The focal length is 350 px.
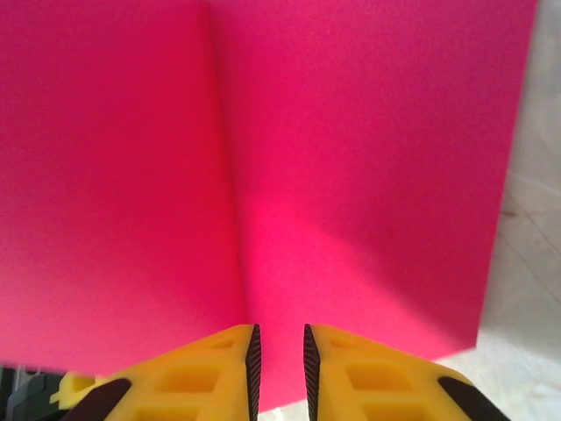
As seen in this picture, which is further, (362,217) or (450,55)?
(362,217)

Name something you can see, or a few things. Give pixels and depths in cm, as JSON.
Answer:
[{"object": "creased paper", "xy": [351, 159], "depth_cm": 9.6}]

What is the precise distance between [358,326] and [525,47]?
0.279ft

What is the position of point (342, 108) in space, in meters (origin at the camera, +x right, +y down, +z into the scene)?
(0.018, -0.028, 0.093)

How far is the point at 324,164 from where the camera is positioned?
0.101m

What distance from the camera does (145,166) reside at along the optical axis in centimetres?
10.2

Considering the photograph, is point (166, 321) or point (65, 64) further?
point (166, 321)

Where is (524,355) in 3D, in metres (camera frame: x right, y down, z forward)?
(0.063, 0.036, 0.086)

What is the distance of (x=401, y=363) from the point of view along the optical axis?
0.067 meters

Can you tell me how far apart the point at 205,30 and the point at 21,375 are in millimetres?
180

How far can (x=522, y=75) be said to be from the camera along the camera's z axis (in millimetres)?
68

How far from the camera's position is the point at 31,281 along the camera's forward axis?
0.087 metres

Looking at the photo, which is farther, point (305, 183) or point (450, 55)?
point (305, 183)

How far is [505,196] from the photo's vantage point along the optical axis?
7.8 centimetres

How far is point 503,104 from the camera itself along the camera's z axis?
7.2 centimetres

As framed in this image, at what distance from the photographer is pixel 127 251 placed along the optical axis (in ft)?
0.331

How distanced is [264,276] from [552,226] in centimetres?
8.7
